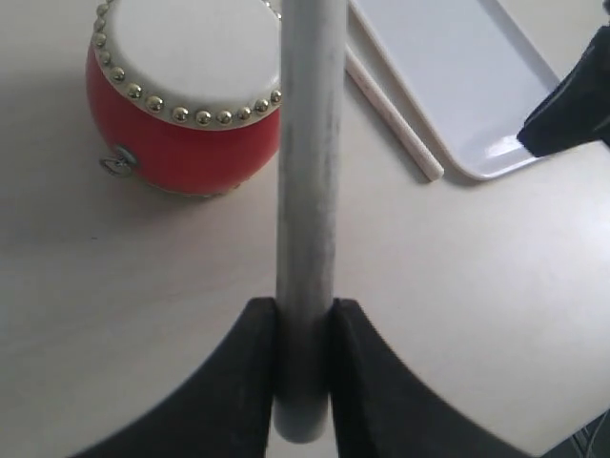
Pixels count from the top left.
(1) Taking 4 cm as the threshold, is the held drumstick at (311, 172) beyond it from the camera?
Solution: Yes
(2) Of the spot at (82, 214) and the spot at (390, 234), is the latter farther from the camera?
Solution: Yes
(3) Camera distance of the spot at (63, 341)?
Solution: 29 cm
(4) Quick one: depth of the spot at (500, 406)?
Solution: 34 cm
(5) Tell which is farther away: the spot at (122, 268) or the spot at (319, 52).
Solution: The spot at (122, 268)
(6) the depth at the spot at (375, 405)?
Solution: 7 cm
